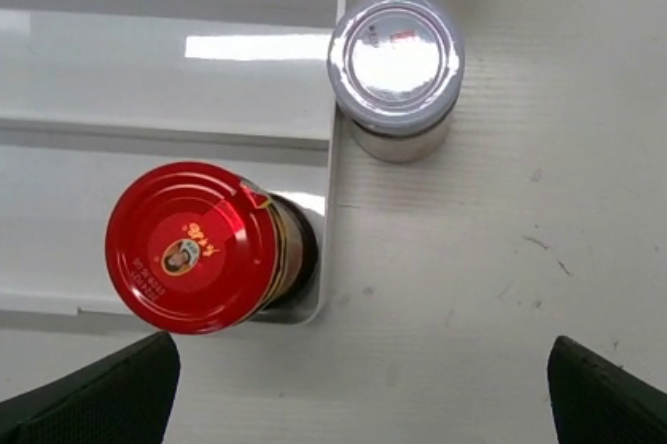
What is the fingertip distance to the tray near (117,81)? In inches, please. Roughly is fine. 12 in
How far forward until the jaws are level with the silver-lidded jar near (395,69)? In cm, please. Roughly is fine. 16 cm
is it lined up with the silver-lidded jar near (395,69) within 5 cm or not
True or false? true
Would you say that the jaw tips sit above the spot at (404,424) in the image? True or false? true
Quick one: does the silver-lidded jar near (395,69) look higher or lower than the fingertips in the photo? higher
